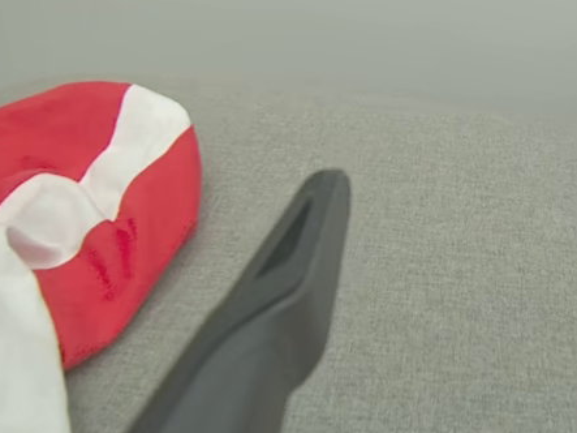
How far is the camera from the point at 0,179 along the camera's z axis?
1.088ft

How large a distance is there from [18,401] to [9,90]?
32.2 centimetres

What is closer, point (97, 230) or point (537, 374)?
point (537, 374)

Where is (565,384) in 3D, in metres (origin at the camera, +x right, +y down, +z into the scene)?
(0.102, 0.065, 0.229)

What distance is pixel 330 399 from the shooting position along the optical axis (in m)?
0.24

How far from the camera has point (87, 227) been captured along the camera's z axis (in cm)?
29.7

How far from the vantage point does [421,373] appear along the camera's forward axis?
0.24m

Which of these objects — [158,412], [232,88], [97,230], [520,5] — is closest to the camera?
[158,412]

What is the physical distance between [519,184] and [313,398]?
17.0cm

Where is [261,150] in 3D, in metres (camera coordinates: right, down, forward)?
(-0.014, -0.037, 0.384)

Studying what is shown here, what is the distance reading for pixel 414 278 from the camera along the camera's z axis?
11.12 inches

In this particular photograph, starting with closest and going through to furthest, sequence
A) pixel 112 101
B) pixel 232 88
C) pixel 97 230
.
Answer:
pixel 97 230
pixel 112 101
pixel 232 88

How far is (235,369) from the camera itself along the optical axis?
0.08 meters

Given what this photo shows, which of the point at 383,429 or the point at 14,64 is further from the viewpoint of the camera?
the point at 14,64

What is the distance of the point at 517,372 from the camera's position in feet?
0.77

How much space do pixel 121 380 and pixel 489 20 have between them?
558mm

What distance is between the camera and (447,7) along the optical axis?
67.3cm

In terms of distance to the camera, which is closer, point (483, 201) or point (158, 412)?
point (158, 412)

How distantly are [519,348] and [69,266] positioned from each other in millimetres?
181

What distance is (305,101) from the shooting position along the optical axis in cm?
44.5

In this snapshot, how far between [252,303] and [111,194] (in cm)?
24.3

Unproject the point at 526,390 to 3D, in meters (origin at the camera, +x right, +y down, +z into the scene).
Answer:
(0.086, 0.066, 0.230)

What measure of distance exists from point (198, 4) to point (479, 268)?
0.58 m
